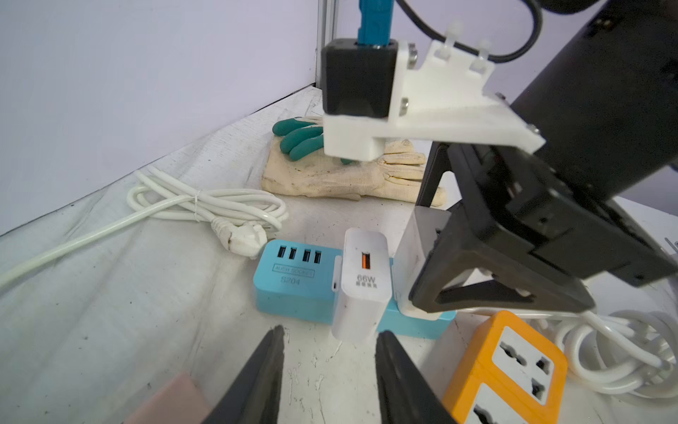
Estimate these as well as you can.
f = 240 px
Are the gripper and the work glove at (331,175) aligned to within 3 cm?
Yep
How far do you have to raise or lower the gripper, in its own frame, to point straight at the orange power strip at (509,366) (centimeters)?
Down by 7.6 cm
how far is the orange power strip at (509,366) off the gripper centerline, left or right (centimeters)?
Right by 12.1 cm
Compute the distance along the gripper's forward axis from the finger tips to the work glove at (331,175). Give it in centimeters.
Roughly 23.8 cm
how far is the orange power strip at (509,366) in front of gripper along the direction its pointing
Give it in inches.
Roughly 1.5 in
